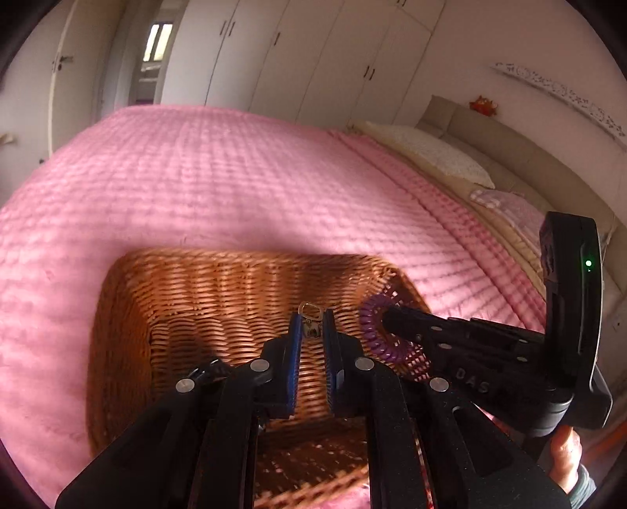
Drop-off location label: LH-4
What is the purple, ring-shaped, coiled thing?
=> It looks like a spiral hair tie
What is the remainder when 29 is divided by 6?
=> The remainder is 5
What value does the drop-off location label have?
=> The drop-off location label is LH-4.
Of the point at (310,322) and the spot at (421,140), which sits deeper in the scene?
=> The spot at (421,140) is further away.
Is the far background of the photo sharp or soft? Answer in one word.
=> Soft
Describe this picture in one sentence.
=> A black gripper holds a small gold-coloured item over a brown wicker basket on a bed with a pink quilted cover.
